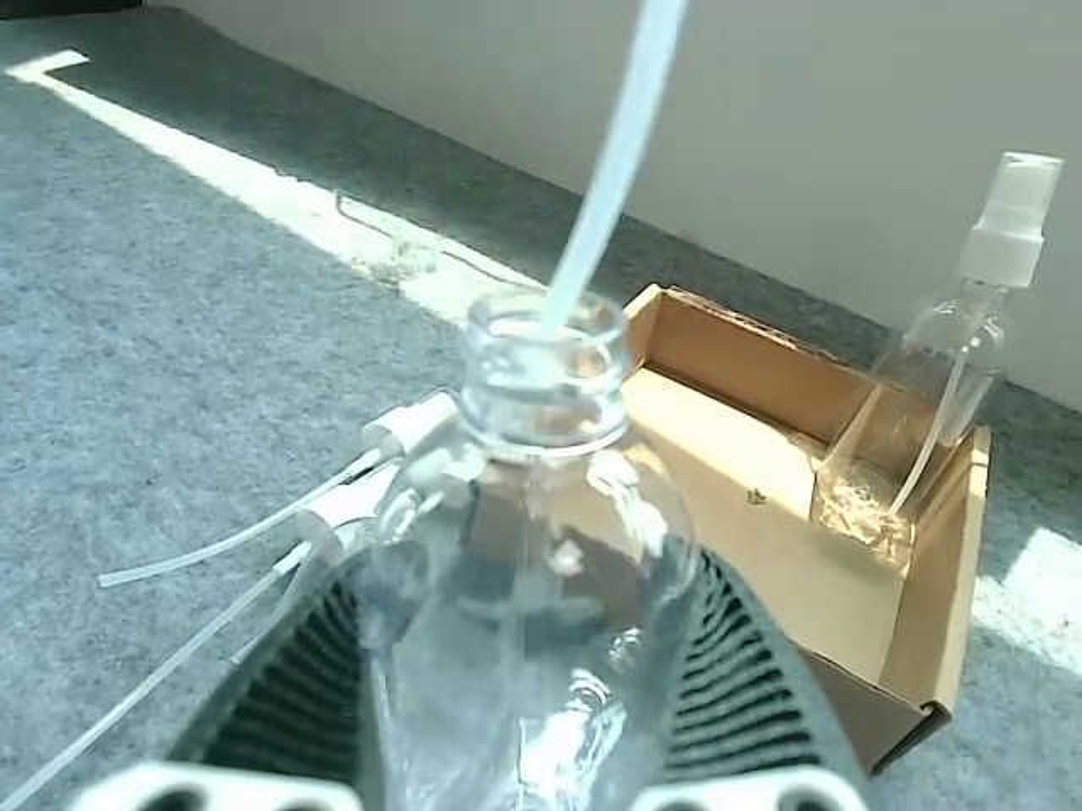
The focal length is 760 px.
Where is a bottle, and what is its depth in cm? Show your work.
Pixel: (937, 370)
Edges: (852, 536), (1044, 157)
Span in the image = √((1044 - 852)² + (536 - 157)²) = 425 px
Actual span ≈ 15.0 cm
Depth = focal length · actual span / span in the image = 760 · 15.0 / 425 = 26.8 cm
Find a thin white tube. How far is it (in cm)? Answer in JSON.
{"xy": [291, 561], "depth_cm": 23.9}
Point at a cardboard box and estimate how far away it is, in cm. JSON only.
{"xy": [741, 406], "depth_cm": 35.7}
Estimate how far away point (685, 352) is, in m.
0.36
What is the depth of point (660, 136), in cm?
46.6
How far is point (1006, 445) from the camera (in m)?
0.37
